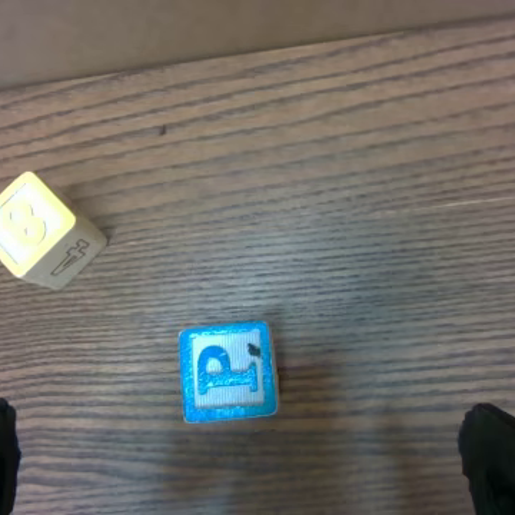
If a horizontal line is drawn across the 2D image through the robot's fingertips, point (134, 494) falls below it.
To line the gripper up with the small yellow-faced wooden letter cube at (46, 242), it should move 0.073 metres left and 0.006 metres up.
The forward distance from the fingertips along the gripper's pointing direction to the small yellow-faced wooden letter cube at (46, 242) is 0.080 metres.
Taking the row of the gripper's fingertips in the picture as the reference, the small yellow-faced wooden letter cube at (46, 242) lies above it.
